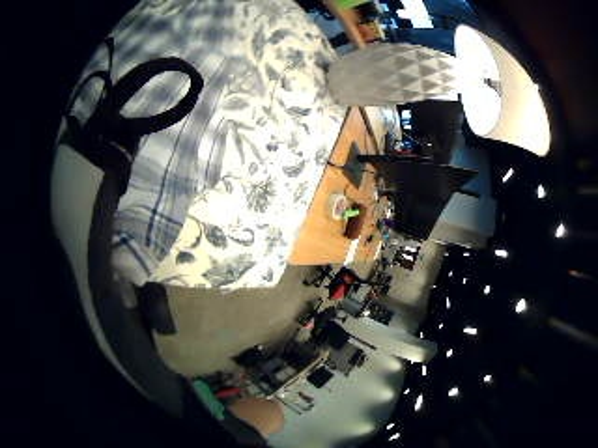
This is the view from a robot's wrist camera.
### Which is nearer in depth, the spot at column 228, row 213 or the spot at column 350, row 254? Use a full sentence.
Between the spot at column 228, row 213 and the spot at column 350, row 254, the one more in the foreground is the spot at column 228, row 213.

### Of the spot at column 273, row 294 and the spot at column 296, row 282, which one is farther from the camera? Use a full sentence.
From the camera's viewpoint, the farther of the spot at column 296, row 282 and the spot at column 273, row 294 is the spot at column 296, row 282.

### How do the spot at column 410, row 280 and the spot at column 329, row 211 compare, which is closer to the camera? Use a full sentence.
Comparing how far the spot at column 410, row 280 and the spot at column 329, row 211 are from the camera, the nearer is the spot at column 329, row 211.

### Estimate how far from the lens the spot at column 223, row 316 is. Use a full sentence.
The camera sees the spot at column 223, row 316 at a depth of 1.28 metres.

